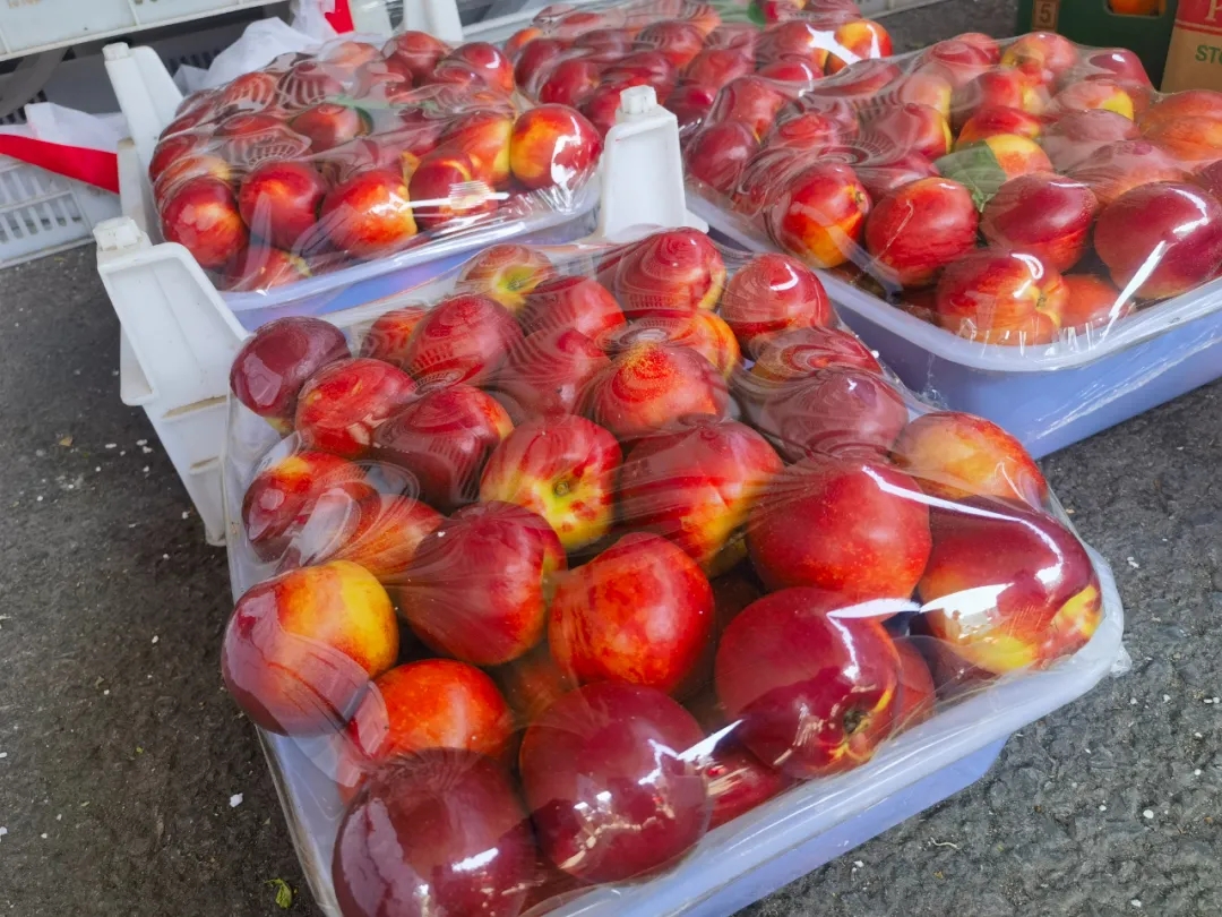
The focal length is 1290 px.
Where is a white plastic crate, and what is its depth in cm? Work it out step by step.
Location: (201, 318)
Opposite edges: (119, 318), (676, 147)
Size in the image = sqrt((676 - 119)^2 + (318 - 147)^2) = 583 px
True size ≈ 34.1 cm
Distance = focal length * true size / size in the image = 1290 * 34.1 / 583 = 75.5 cm
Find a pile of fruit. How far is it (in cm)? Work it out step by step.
Location: (358, 161)
Opposite edges: (153, 194), (590, 123)
Size in the image = sqrt((590 - 153)^2 + (194 - 123)^2) = 443 px
True size ≈ 28.9 cm
Distance = focal length * true size / size in the image = 1290 * 28.9 / 443 = 84.2 cm
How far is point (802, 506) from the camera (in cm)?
52.7
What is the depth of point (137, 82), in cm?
99.2
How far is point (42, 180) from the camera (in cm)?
116.9
